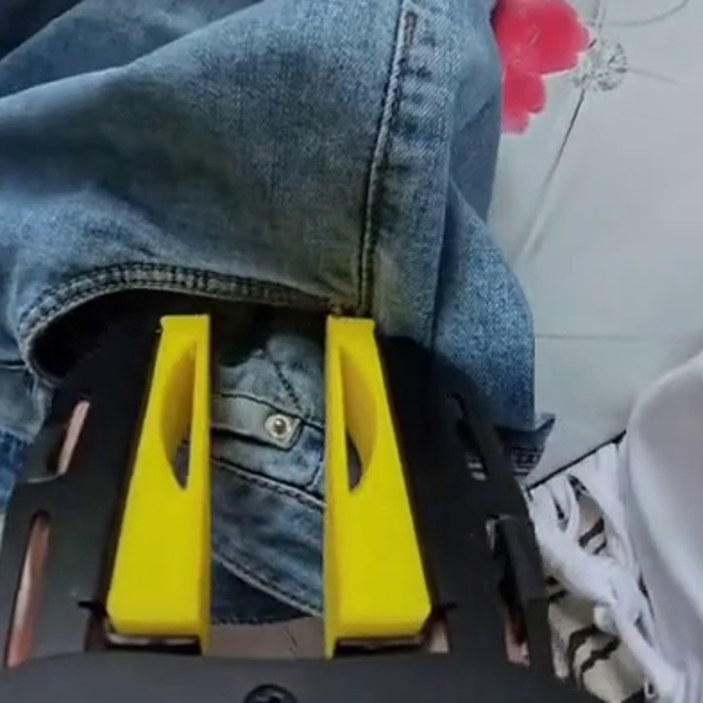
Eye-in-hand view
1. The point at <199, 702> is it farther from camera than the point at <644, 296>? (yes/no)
no
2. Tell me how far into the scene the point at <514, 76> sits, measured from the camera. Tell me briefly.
From the lens, the point at <514, 76> is about 18.1 centimeters away.
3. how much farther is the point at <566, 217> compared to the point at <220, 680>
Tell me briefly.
The extra depth of the point at <566, 217> over the point at <220, 680> is 13.1 centimeters.
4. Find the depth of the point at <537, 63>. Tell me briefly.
From where the picture was taken, the point at <537, 63> is about 17.9 centimeters away.
